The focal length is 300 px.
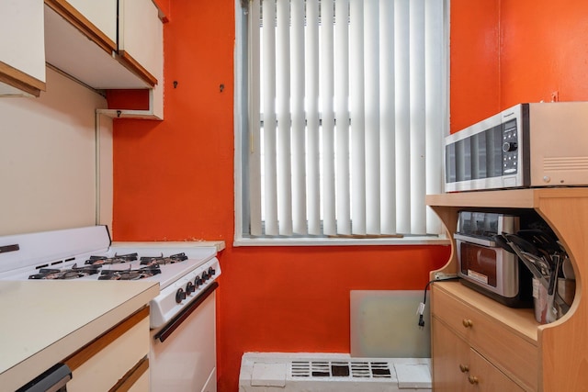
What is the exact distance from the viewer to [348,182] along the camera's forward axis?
1907 millimetres

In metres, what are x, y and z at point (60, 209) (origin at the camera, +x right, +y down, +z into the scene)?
(-1.16, 0.07, 1.50)

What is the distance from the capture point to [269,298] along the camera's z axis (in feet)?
6.21

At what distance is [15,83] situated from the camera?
91cm

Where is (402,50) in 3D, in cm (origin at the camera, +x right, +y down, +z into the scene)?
(68, -91, 189)

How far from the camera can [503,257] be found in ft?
3.93

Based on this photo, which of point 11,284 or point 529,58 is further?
point 529,58

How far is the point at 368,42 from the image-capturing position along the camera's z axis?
189 cm

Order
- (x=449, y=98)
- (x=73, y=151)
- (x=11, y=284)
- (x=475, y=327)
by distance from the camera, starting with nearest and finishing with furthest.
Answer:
1. (x=11, y=284)
2. (x=475, y=327)
3. (x=73, y=151)
4. (x=449, y=98)

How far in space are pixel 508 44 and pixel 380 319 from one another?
183 centimetres

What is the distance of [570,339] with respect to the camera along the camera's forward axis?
918 mm

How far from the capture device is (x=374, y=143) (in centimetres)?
189

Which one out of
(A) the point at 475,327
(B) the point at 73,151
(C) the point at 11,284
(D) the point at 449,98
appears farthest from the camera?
(D) the point at 449,98

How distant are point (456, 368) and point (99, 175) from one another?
2137 mm

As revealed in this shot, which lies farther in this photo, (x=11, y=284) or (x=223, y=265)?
(x=223, y=265)

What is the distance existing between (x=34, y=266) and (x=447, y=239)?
2.12 meters

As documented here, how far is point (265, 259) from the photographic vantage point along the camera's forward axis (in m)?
1.89

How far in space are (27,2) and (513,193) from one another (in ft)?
5.39

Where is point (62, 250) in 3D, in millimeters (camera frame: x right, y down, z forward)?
(-1092, 255, 1423)

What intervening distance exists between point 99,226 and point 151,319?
3.23ft

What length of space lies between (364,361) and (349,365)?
98 millimetres

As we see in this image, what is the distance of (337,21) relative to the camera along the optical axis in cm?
189

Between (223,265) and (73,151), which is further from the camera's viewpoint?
(223,265)
